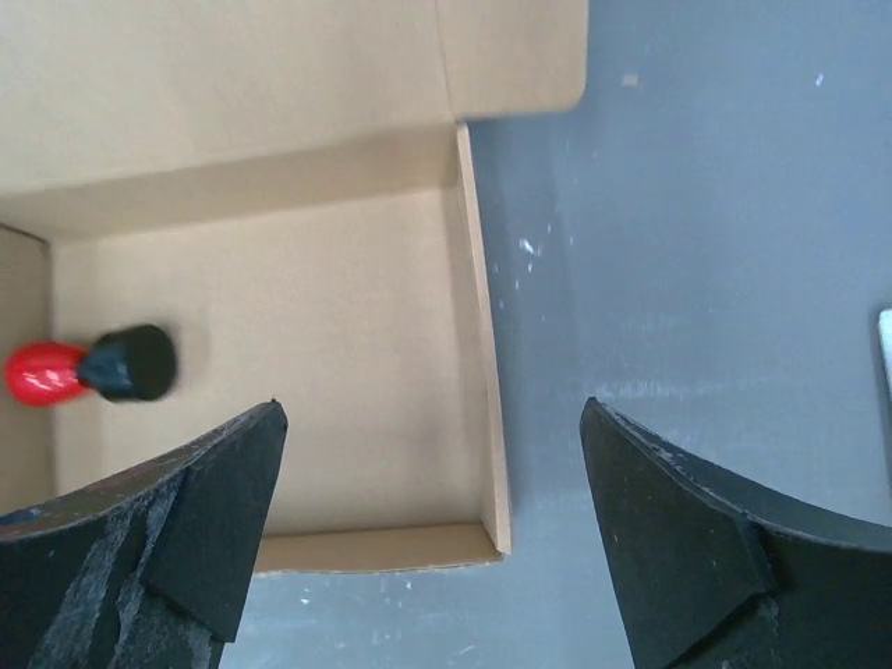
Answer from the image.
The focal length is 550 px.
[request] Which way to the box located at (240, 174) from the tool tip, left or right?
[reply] Left
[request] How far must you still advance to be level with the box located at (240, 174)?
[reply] Approx. 151 millimeters
